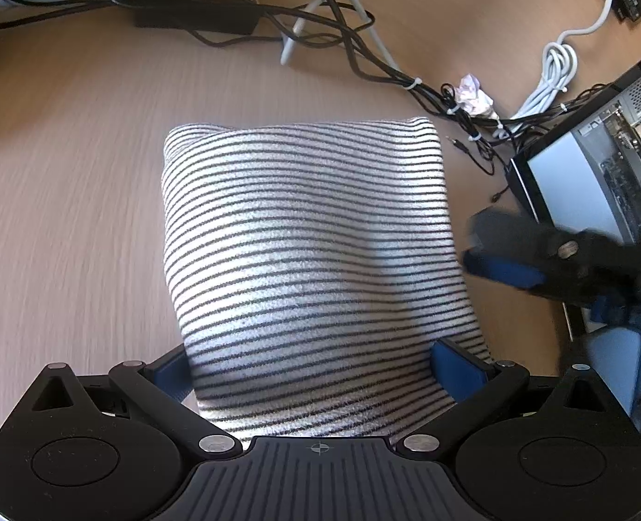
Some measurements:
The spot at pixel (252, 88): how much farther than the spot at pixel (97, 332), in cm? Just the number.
11.1

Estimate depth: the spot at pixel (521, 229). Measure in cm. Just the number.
11.7

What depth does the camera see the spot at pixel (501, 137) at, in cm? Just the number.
42.4

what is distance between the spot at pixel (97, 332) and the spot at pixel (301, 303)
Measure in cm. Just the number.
9.6

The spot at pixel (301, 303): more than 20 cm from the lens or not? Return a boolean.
False

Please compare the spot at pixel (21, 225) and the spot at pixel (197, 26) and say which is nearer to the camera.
spot at pixel (21, 225)

